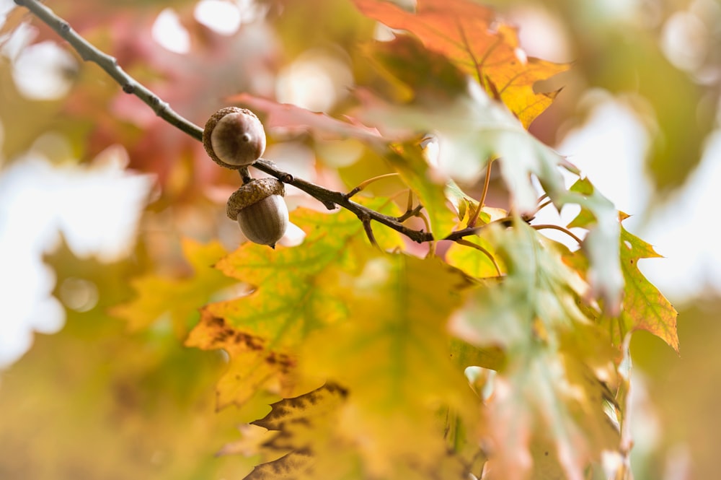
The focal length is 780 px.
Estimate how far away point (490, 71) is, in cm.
15.8
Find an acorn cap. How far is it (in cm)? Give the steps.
Position in the image: (233, 137)
Edges: (203, 129), (264, 146)
Apparent size = sqrt((264 - 203)**2 + (146 - 129)**2) = 63 px
Real size ~ 1.3 cm
Depth = focal length * real size / apparent size = 780 * 1.3 / 63 = 16.1 cm
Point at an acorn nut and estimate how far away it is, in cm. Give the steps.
Position in the image: (260, 210)
Edges: (251, 180), (272, 247)
Apparent size = sqrt((272 - 251)**2 + (247 - 180)**2) = 70 px
Real size ~ 1.4 cm
Depth = focal length * real size / apparent size = 780 * 1.4 / 70 = 15.6 cm
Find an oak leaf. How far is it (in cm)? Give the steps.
Position in the image: (284, 300)
Edges: (218, 406), (381, 199)
Apparent size = sqrt((381 - 218)**2 + (406 - 199)**2) = 263 px
Real size ~ 5.7 cm
Depth = focal length * real size / apparent size = 780 * 5.7 / 263 = 16.9 cm
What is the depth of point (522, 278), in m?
0.129
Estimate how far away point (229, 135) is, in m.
0.153
